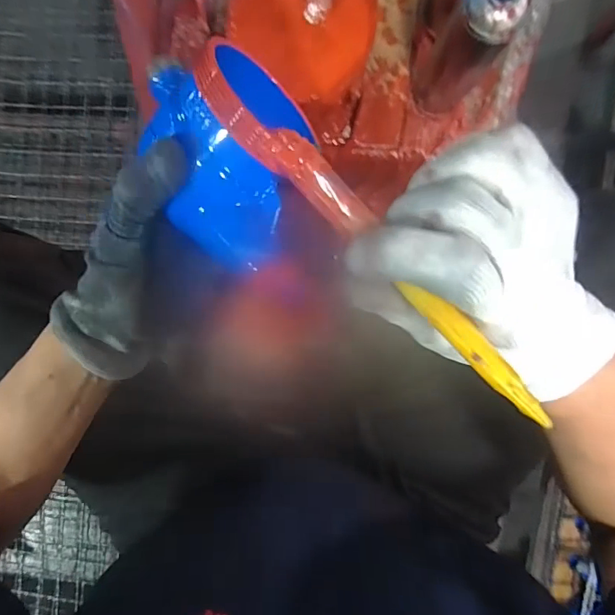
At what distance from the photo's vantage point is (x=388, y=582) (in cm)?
24.8

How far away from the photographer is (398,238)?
17.9 centimetres

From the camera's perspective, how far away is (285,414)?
398 millimetres

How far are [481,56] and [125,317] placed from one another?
1.521ft

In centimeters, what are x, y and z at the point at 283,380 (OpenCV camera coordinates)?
(-2.5, 7.2, 40.1)

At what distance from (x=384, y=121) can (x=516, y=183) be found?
1.479 ft

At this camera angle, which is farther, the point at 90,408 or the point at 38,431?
the point at 90,408

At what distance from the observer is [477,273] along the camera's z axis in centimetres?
17.1

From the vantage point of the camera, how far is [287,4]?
1.711 feet

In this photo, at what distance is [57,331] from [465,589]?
0.968 ft

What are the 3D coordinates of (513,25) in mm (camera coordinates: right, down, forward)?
(180, -248, 468)

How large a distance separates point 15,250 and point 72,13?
21.23 inches

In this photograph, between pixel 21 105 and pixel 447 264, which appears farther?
pixel 21 105

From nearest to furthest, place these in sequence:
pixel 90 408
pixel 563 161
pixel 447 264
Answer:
pixel 447 264 < pixel 90 408 < pixel 563 161

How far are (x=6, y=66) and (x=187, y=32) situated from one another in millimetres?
345

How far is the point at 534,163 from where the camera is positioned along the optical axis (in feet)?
0.666

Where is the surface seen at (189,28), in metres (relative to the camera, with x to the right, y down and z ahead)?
(-0.154, -0.338, 0.581)

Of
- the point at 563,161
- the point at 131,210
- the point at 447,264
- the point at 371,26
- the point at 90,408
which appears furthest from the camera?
the point at 563,161

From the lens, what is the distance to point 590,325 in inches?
10.28

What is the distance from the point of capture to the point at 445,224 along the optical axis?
0.181 metres

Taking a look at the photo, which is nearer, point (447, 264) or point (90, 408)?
point (447, 264)

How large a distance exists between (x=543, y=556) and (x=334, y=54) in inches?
29.84

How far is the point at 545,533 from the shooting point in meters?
0.696
